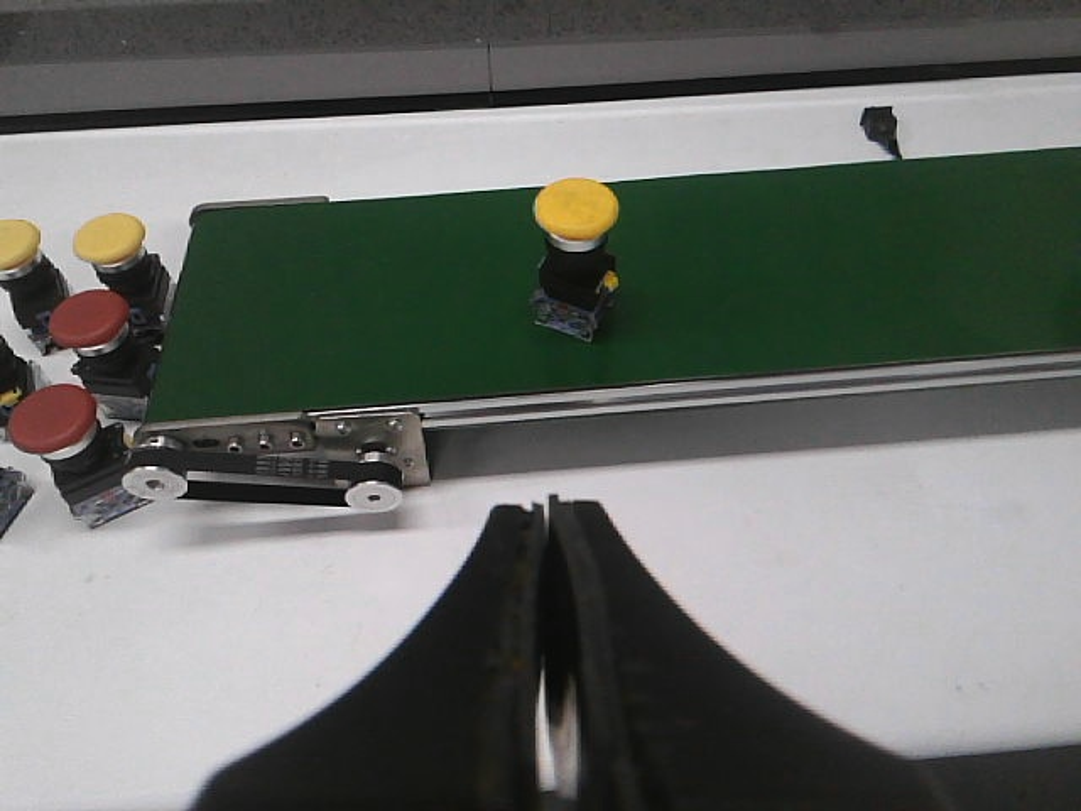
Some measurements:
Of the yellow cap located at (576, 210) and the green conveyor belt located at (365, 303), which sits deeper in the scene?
It would be the green conveyor belt.
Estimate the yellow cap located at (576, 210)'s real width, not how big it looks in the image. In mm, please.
My estimate is 36 mm.
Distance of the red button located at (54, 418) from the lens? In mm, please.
382 mm.
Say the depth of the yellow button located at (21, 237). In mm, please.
Looks like 458 mm.
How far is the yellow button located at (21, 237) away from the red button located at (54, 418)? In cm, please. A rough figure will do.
They're about 14 cm apart.
